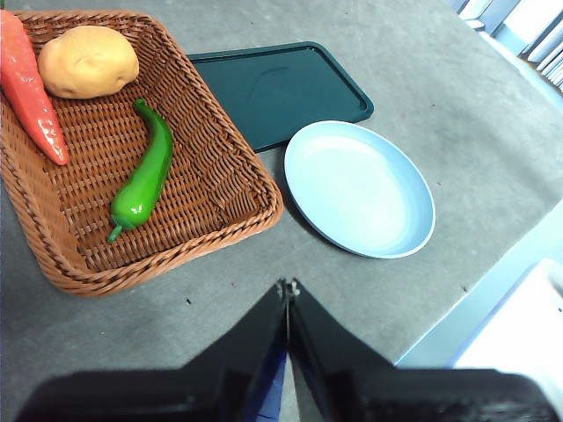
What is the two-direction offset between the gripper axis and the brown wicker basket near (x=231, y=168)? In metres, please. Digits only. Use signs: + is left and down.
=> +0.055, +0.025
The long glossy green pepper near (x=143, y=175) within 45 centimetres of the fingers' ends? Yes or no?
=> yes
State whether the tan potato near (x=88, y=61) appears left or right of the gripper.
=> left
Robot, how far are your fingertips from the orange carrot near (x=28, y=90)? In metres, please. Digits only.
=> 0.326
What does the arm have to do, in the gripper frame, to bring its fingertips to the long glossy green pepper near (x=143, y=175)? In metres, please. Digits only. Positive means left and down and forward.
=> +0.126, +0.021, +0.224
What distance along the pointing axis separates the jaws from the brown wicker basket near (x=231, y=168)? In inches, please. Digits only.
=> 10.4
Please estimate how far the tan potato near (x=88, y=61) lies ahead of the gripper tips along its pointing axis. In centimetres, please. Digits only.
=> 27.9
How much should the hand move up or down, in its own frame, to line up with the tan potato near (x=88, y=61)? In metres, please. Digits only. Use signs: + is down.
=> -0.072
